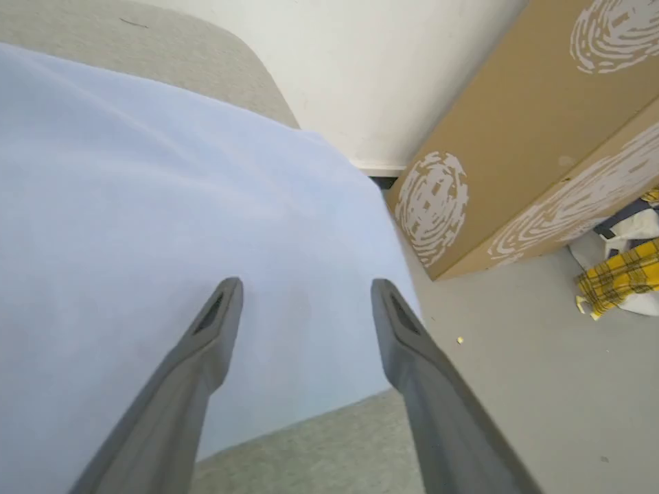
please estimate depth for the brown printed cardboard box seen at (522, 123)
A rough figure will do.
57 cm

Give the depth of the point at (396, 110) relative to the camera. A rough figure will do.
71 cm

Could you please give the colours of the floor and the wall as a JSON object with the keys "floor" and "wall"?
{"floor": "grey", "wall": "white"}

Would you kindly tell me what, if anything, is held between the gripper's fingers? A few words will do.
Nothing; the fingers are open.

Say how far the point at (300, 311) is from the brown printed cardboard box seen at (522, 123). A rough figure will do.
58 cm

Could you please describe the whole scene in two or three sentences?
Two dark gripper fingers reach in from the bottom of the view, above a pale blue cloth spread over a greyish surface. To the right, a brown cardboard box with white swirling prints stands on a grey floor near a white wall. At the far right edge there is some yellow and black checked fabric along with white and dark material.

